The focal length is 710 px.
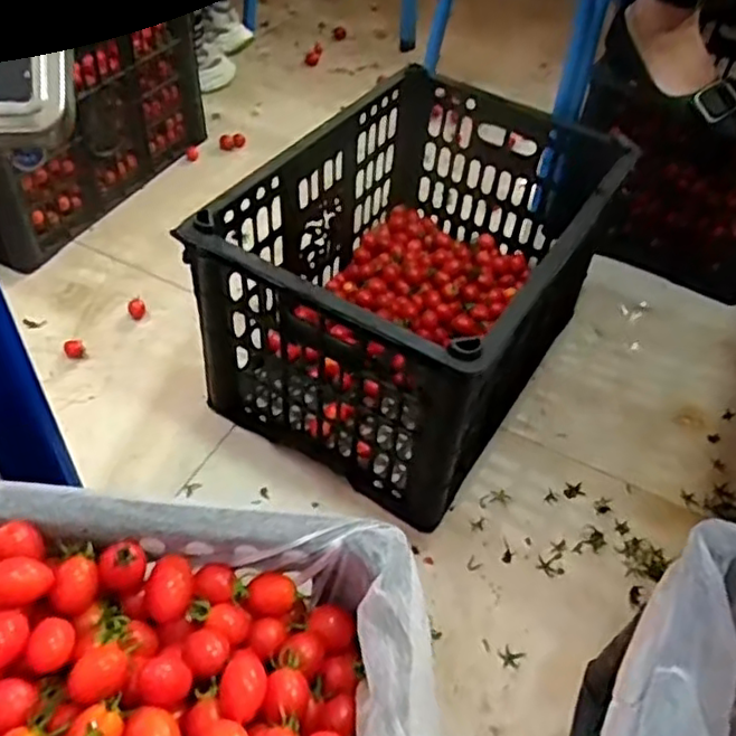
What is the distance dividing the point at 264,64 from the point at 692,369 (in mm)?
1017

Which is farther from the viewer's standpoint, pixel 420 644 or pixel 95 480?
pixel 95 480

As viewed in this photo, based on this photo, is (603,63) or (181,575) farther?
(603,63)

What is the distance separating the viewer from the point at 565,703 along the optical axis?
2.264 feet

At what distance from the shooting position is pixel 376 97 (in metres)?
0.89

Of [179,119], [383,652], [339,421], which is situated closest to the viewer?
[383,652]

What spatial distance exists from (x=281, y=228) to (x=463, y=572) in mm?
435

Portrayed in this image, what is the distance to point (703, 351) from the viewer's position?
996 millimetres

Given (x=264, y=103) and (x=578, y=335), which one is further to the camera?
(x=264, y=103)

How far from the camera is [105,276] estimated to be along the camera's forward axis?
1015mm

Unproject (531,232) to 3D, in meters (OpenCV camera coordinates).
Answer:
(0.225, -0.186, 0.979)

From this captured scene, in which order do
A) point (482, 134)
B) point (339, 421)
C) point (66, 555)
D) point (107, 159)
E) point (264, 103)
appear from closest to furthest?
point (66, 555), point (339, 421), point (482, 134), point (107, 159), point (264, 103)

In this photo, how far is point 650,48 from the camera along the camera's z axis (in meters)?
0.89

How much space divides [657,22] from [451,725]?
82.6 centimetres

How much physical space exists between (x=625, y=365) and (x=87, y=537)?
30.81 inches

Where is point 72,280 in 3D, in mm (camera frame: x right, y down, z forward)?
(-416, -123, 1003)

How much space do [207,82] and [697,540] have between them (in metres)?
1.17

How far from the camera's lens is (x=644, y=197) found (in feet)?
3.50

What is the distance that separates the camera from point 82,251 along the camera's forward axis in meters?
1.04

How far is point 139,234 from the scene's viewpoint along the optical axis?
1069 millimetres

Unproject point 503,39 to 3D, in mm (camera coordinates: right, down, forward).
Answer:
(289, -698, 1518)

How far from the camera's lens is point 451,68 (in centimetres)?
132.0

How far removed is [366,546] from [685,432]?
2.131ft
